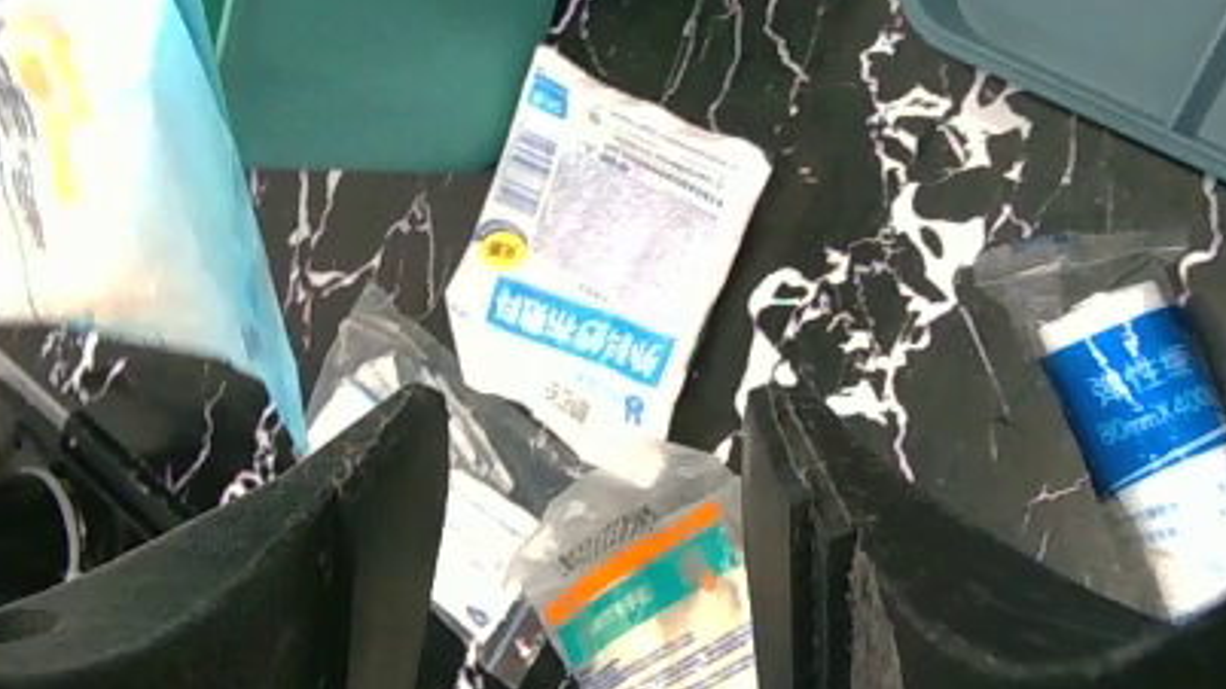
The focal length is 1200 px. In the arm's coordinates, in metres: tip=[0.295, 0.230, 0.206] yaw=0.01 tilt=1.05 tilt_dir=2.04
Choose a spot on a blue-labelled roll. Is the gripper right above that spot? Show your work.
Blue-labelled roll: at (1142, 413)
Where the gripper would land: (1028, 347)
Error right in the picture ≈ 0.027 m
Error up in the picture ≈ -0.013 m
Picture right, in the arm's axes = (cos(yaw), sin(yaw)) = (cos(0.01), sin(0.01)) = (1.000, 0.010)
Picture up, in the arm's axes = (-sin(yaw), cos(yaw)) = (-0.010, 1.000)
Move = error right * picture right + error up * picture up = 0.027 * (1.000, 0.010) + (-0.013) * (-0.010, 1.000) = (0.027, -0.013) m
New position = tip + move = (0.295, 0.230) + (0.027, -0.013) = (0.322, 0.217) m
Distance to move = sqrt(0.027^2 + (-0.013)^2) = 0.030 m
Lined up (within 0.02 m)? 0.030 >= 0.02, so no
